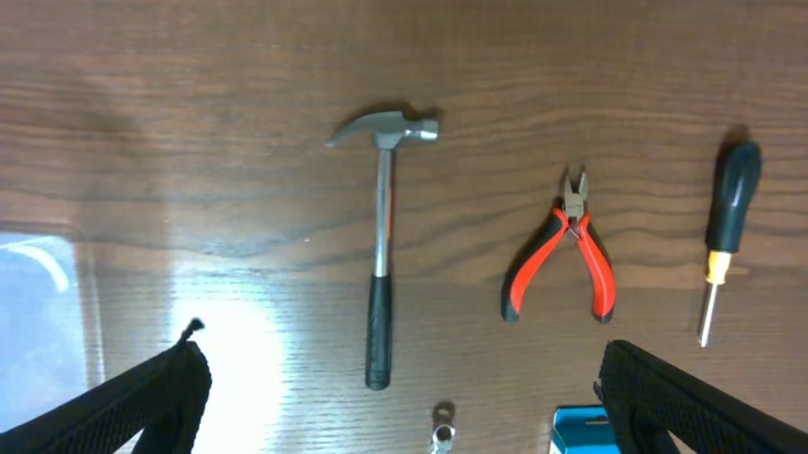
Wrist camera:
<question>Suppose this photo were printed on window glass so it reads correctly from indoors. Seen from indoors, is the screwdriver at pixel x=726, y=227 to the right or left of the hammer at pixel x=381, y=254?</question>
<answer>right</answer>
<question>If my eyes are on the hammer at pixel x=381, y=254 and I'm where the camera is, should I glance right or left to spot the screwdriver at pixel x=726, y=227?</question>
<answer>right</answer>
